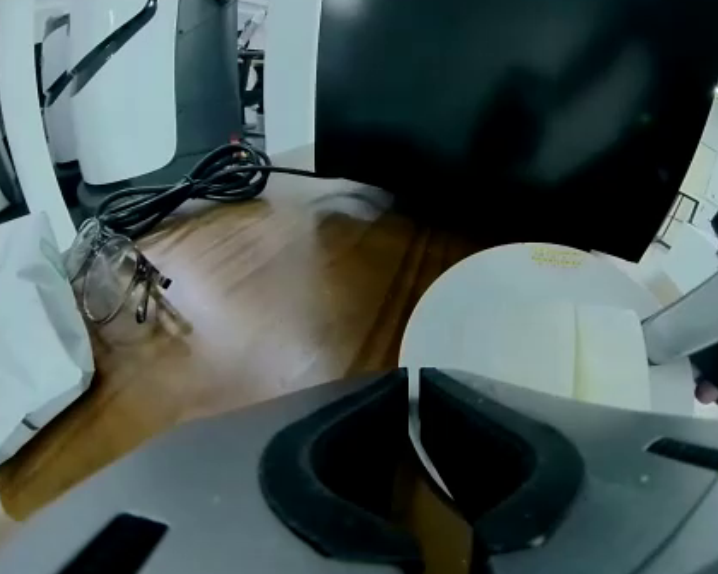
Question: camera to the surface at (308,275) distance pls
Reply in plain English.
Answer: Depth: 207 millimeters.

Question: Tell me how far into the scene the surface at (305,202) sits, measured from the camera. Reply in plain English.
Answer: Its depth is about 300 millimeters.

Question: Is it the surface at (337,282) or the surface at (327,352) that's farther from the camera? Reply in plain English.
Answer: The surface at (337,282) is the farther one.

